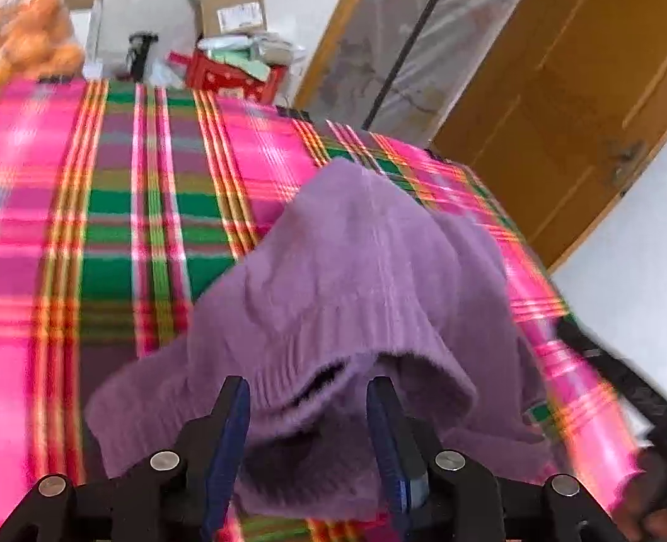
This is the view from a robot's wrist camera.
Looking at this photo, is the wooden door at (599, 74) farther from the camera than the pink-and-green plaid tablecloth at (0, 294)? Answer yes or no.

yes

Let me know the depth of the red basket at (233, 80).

99.7 centimeters or so.

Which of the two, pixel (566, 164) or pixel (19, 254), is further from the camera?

Probably pixel (566, 164).

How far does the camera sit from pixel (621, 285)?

I'd say 113.6 centimeters.

